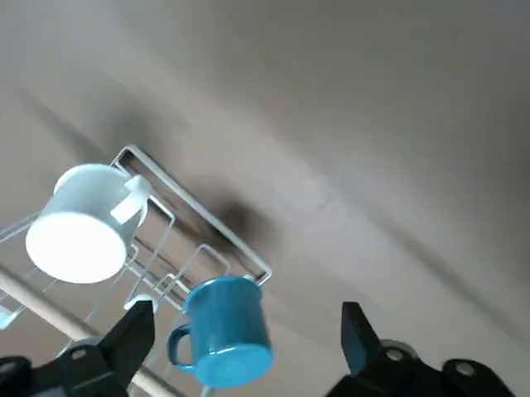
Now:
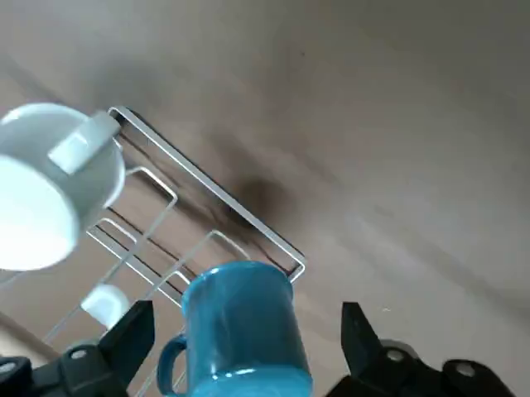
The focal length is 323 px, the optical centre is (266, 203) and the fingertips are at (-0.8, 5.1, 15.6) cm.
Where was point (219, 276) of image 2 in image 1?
[211, 287]
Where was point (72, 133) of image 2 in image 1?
[126, 197]
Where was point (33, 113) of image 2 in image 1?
[88, 173]
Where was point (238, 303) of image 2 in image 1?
[225, 305]
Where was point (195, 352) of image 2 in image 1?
[196, 337]
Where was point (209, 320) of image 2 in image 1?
[205, 316]
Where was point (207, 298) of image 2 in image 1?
[203, 302]
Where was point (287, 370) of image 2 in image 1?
[258, 347]
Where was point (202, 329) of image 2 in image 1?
[200, 322]
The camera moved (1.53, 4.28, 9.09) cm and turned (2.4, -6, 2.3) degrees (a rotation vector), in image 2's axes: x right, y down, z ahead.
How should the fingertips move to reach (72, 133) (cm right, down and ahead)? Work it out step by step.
Same point in image 1: (126, 197)
Lens distortion: small
Corrected for the turn = (126, 197) rotated by (-2.4, 6, -2.3) degrees = (165, 215)
Shift in x = 165 - 72 = 93 px
Pixels from centre = 165 - 266 = -101 px
Depth = (focal length * move right - pixels from centre * move ahead) / shift = (323 * 1.53 - (-101) * 9.09) / 93 = (494.19 - (-918.09)) / 93 = 1412.28 / 93 = 15.2 cm
Right of the camera = (x - centre x) * depth / focal length = (72 - 266) * 15.2 / 323 = -9.1 cm
Down from the camera = (y - centre y) * depth / focal length = (133 - 203) * 15.2 / 323 = -3.3 cm
From the fingertips = (right, down, depth) - fingertips = (-9.1, -3.3, 15.2) - (-0.8, 5.1, 15.6) = (-8.3, -8.4, -0.4) cm
Is that point where the fingertips would close? no
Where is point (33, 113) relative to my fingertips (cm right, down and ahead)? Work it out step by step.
Same point in image 1: (88, 173)
Lens distortion: small
Corrected for the turn = (88, 173) rotated by (-2.4, 6, -2.3) degrees = (129, 194)
Shift in x = 129 - 33 = 96 px
Pixels from centre = 129 - 266 = -137 px
Depth = (focal length * move right - pixels from centre * move ahead) / shift = (323 * 1.53 - (-137) * 9.09) / 96 = (494.19 - (-1245.33)) / 96 = 1739.52 / 96 = 18.1 cm
Right of the camera ≈ -13.2 cm
Down from the camera ≈ -5.1 cm
From the fingertips = (right, down, depth) - fingertips = (-13.2, -5.1, 18.1) - (-0.8, 5.1, 15.6) = (-12.4, -10.2, 2.5) cm
Is that point where the fingertips would close? no
